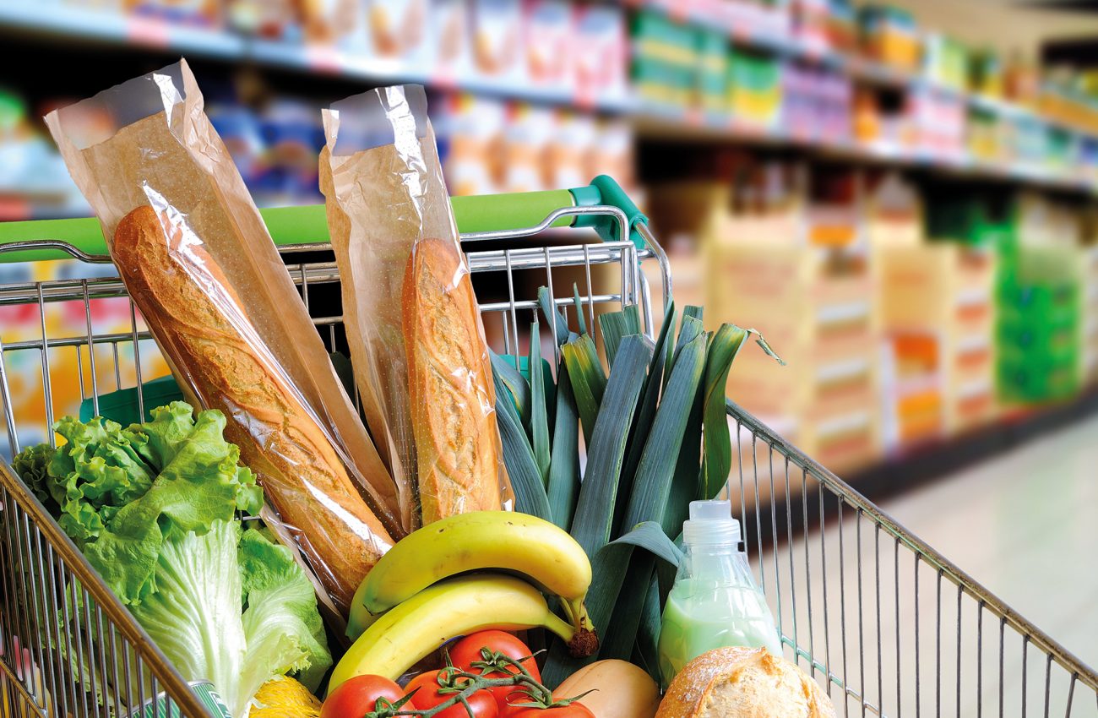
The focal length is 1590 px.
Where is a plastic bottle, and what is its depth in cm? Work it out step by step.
Location: (712, 593)
Opposite edges: (665, 688), (720, 501)
Span in pixels = √((720 - 665)² + (688 - 501)²) = 195 px
Physical span ≈ 14.2 cm
Distance from the camera = focal length × physical span / span in pixels = 1590 × 14.2 / 195 = 115.8 cm
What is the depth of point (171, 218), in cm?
124.9
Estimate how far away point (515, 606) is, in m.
1.182
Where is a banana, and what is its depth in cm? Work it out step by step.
Location: (449, 622)
Opposite edges: (333, 671), (544, 601)
Span in pixels = √((544 - 333)² + (671 - 601)²) = 222 px
Physical span ≈ 16.3 cm
Distance from the camera = focal length × physical span / span in pixels = 1590 × 16.3 / 222 = 116.7 cm
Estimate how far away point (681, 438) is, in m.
1.300
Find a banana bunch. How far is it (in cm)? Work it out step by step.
Location: (462, 597)
Opposite edges: (348, 623), (585, 556)
Span in pixels = √((585 - 348)² + (623 - 556)²) = 246 px
Physical span ≈ 18.2 cm
Distance from the camera = focal length × physical span / span in pixels = 1590 × 18.2 / 246 = 117.6 cm
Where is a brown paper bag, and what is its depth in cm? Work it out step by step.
Location: (231, 316)
Opposite edges: (108, 92), (366, 567)
Span in pixels = √((366 - 108)² + (567 - 92)²) = 541 px
Physical span ≈ 42.4 cm
Distance from the camera = focal length × physical span / span in pixels = 1590 × 42.4 / 541 = 124.6 cm
